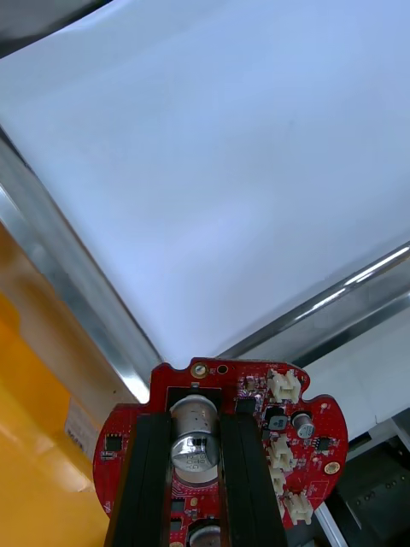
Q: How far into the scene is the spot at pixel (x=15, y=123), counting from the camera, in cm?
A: Approx. 17.3 cm.
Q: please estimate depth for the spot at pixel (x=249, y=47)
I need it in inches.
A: Approx. 7.3 in.
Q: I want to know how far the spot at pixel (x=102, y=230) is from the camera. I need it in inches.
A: Approx. 7.8 in.
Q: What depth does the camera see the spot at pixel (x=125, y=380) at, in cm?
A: Approx. 20.3 cm.
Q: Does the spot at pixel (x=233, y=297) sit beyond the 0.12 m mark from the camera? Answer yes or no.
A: Yes.
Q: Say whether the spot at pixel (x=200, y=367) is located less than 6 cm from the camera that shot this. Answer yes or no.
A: No.
